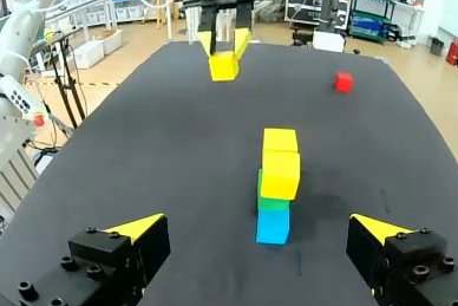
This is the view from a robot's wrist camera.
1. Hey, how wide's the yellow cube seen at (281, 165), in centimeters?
3.0 cm
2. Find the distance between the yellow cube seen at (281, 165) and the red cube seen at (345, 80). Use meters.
0.350 m
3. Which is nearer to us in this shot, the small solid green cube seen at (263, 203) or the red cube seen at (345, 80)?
the small solid green cube
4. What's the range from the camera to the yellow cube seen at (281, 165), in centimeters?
20.5 cm
